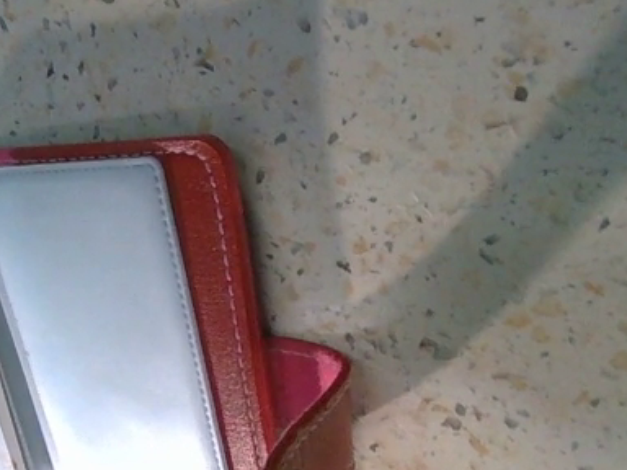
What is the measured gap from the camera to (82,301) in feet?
0.44

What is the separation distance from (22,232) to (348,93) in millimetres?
79

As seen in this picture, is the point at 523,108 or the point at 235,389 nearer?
the point at 523,108

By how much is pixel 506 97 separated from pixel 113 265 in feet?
0.26

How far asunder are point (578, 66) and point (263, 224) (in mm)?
58

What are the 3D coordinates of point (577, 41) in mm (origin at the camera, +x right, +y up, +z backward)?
(35, 26, -89)

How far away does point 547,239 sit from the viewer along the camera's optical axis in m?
0.10

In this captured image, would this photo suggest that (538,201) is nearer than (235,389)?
Yes

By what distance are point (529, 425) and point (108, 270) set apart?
0.280 ft

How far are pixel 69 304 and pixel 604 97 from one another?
0.11 m

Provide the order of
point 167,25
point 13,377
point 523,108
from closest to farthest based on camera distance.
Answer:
1. point 523,108
2. point 167,25
3. point 13,377

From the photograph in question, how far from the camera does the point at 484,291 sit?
105mm

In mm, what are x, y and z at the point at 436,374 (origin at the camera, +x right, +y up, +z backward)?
(22, -25, -113)

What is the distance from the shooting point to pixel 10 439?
16.3 cm

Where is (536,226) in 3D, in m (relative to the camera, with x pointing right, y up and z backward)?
(0.033, 0.001, -0.098)

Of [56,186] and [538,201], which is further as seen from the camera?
[56,186]

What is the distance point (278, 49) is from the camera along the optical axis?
0.357 feet

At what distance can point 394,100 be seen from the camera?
10.2cm

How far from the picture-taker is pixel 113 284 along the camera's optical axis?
129 millimetres

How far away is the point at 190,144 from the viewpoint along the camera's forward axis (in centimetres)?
11.2

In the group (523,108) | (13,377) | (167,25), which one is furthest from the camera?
(13,377)

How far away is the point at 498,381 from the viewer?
0.354 feet

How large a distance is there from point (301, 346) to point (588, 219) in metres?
0.06
